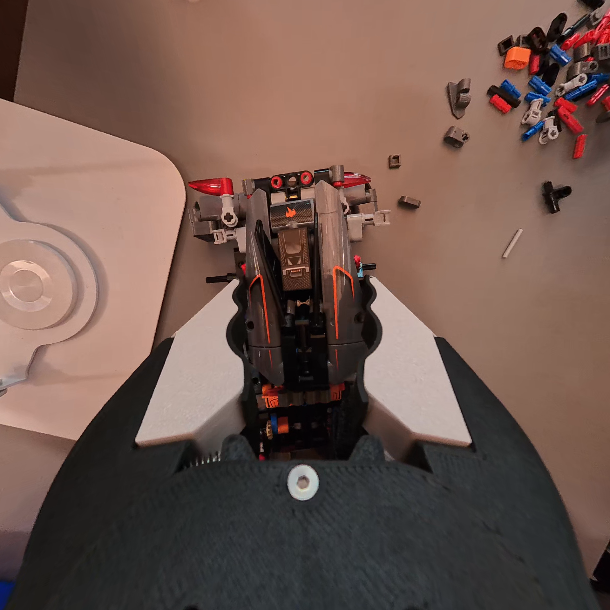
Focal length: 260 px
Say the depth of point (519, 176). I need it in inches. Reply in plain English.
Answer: It's about 7.7 inches away.
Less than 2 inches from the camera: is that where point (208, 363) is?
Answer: no
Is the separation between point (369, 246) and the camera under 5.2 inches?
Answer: no
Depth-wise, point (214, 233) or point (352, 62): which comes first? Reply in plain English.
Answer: Point (214, 233), I think.
